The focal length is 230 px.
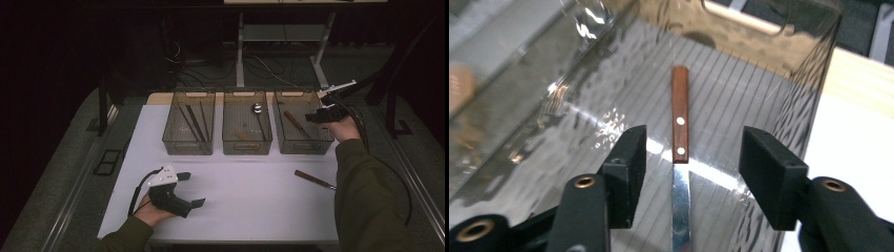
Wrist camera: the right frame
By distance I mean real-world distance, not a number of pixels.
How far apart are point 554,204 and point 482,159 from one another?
0.060 meters

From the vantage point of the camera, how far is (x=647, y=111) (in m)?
0.219

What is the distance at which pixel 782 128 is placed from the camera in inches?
7.59

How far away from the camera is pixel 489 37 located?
0.254 metres

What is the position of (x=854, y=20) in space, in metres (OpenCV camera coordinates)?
(0.978, -0.563, 1.209)

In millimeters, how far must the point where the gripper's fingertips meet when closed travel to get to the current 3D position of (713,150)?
99

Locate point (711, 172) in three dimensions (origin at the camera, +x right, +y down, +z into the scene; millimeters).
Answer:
(34, 40, 197)

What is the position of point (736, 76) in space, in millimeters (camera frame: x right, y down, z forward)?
(69, -51, 239)

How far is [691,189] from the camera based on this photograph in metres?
0.191

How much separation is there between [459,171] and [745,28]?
0.262 m

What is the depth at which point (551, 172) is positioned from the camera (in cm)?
19.4

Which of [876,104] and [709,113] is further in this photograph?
[876,104]

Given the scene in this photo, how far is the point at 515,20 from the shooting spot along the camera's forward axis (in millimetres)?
266

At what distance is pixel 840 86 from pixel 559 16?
0.950 feet

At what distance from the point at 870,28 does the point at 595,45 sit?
1530mm

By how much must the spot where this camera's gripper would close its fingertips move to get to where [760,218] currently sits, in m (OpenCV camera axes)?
(0.050, 0.055, 0.038)

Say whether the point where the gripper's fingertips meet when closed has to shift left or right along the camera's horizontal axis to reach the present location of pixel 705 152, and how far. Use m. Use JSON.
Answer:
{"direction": "right", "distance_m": 0.022}

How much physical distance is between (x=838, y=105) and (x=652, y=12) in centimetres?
22.1

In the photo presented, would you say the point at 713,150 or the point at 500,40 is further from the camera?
the point at 500,40

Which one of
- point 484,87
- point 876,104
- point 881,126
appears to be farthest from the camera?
point 876,104

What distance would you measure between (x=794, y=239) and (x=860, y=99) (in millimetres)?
178

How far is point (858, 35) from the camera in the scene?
116.4 cm

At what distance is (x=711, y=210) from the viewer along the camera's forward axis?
0.604 feet

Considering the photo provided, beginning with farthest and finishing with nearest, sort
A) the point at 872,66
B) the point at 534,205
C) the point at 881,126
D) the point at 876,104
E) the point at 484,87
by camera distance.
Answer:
the point at 872,66
the point at 876,104
the point at 881,126
the point at 534,205
the point at 484,87

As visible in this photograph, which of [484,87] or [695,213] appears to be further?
[695,213]

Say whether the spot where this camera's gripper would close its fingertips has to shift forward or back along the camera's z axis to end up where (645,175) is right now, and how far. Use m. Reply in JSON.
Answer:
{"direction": "forward", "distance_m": 0.082}

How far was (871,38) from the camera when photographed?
1155 mm
